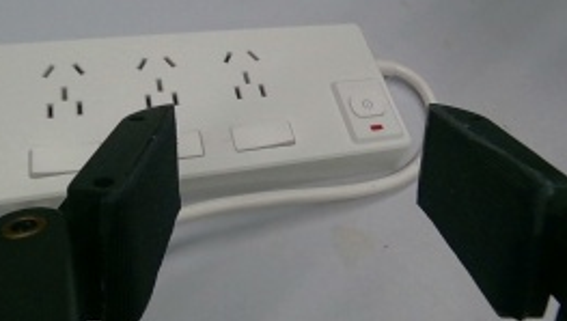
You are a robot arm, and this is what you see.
is the surface at (462,203) nearer to camera compared to the surface at (76,100)
Answer: yes
How far does the surface at (208,306) sit from the surface at (76,100)? (Unit: millimetres) Digits only.
Answer: 109
what is distance of the surface at (371,74) to the camera
(Unit: millimetres) Digits only.
Answer: 250
